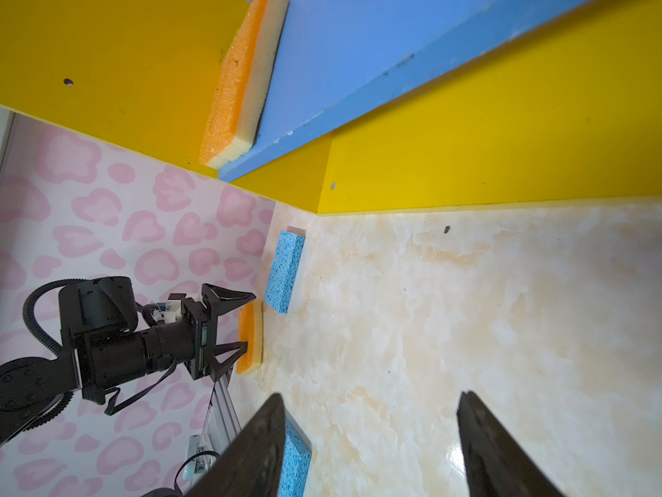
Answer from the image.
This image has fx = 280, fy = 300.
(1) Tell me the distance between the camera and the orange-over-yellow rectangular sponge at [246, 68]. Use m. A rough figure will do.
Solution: 0.20 m
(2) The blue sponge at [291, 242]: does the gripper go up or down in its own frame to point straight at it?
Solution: down
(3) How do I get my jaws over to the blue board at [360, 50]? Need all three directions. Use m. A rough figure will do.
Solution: 0.00 m to the left / 0.10 m up / 0.07 m forward
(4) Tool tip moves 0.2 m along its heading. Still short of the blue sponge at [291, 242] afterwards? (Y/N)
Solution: Y
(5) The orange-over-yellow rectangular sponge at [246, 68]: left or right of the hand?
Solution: left
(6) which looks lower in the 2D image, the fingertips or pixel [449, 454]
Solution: pixel [449, 454]
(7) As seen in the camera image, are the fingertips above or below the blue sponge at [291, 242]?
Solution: below
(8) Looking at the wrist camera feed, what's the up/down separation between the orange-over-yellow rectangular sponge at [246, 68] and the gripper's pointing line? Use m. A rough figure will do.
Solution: 0.11 m up
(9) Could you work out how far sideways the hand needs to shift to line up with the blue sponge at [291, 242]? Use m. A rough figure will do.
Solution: 0.12 m to the left
